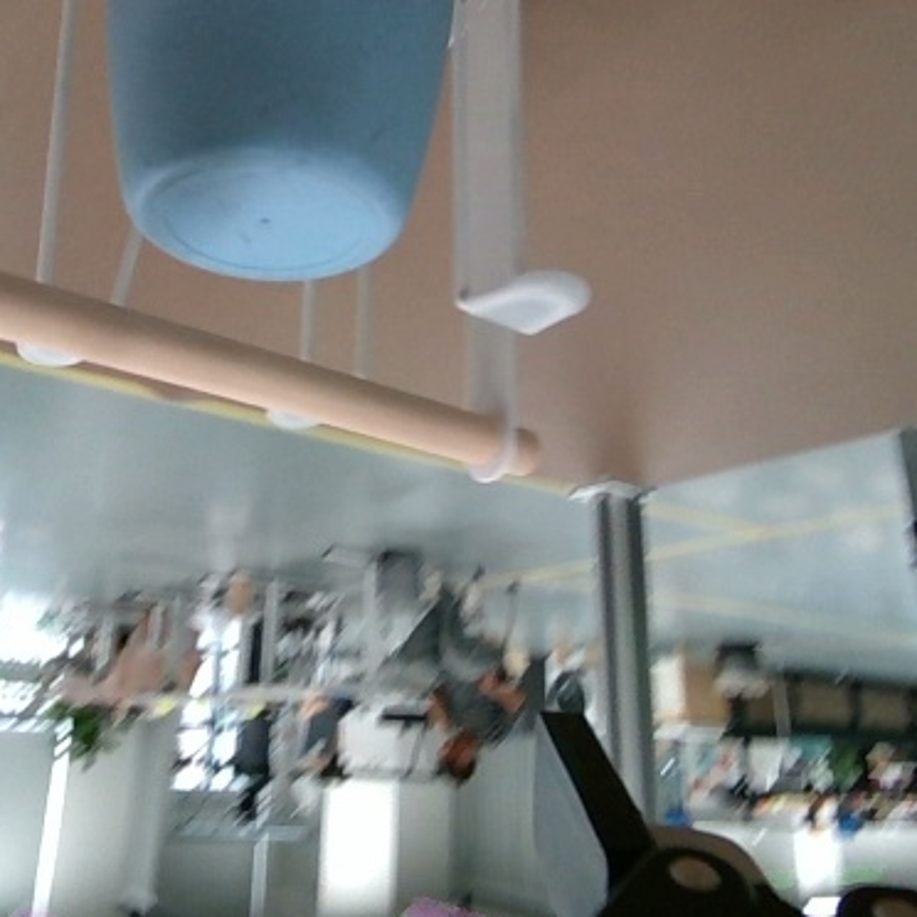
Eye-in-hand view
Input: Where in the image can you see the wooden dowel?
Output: (16, 294)
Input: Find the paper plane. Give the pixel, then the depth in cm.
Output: not visible
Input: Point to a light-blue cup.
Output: (289, 13)
